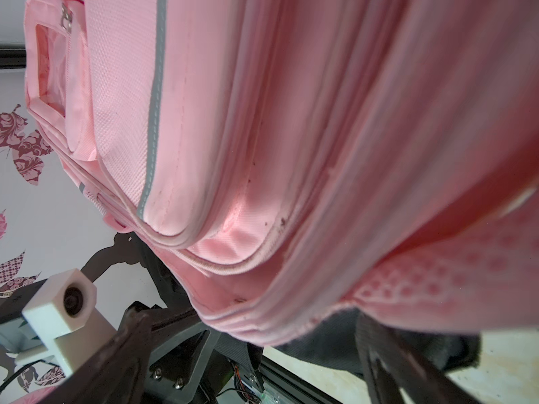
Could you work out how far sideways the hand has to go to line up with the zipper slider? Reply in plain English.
To be in line with the zipper slider, the fingertips should slide 0.149 meters to the left.

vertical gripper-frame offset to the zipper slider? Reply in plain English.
To line the gripper up with the zipper slider in its own frame, it must move 0.124 meters up.

